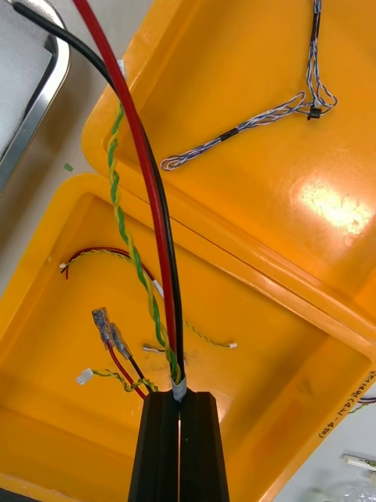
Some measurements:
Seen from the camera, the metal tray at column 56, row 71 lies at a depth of 233 millimeters.
